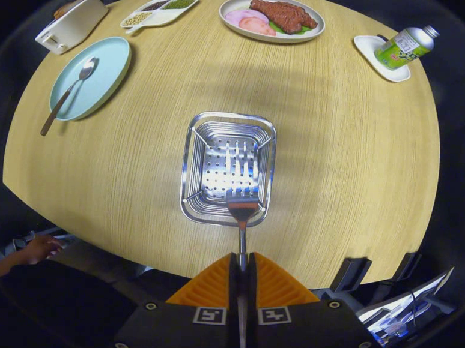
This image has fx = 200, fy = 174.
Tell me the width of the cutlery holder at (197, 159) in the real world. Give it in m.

~0.124 meters

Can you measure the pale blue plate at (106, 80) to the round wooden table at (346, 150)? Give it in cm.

~42.3 centimeters

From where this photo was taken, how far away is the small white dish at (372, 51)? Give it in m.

~0.255 meters

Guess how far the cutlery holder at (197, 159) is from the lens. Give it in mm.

~258 millimeters

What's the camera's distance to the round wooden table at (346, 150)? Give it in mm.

~258 millimeters

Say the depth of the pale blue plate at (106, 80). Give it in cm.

~24.6 centimeters

